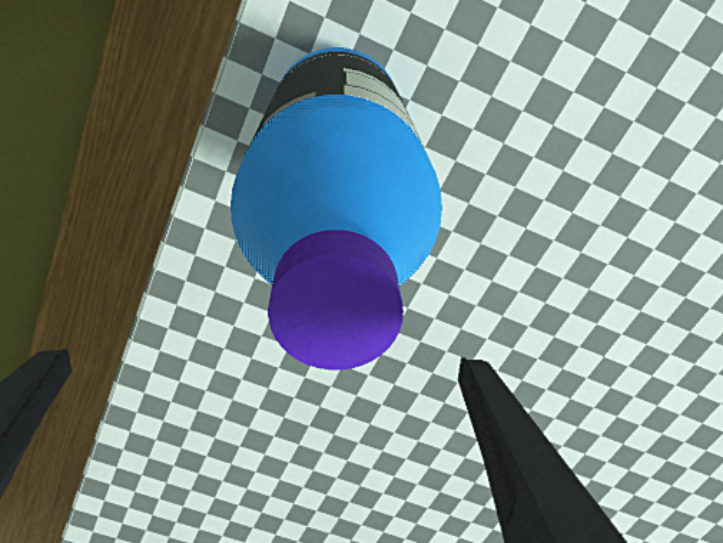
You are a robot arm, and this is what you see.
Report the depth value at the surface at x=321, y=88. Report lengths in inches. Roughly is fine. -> around 8 inches
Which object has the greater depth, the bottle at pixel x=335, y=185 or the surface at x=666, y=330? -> the surface at x=666, y=330
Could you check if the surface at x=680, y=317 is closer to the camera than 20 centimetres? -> no
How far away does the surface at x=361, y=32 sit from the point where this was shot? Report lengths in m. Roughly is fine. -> around 0.28 metres
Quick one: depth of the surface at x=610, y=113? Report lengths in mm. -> around 308 millimetres
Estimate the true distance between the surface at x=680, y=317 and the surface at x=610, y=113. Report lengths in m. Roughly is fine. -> around 0.14 metres
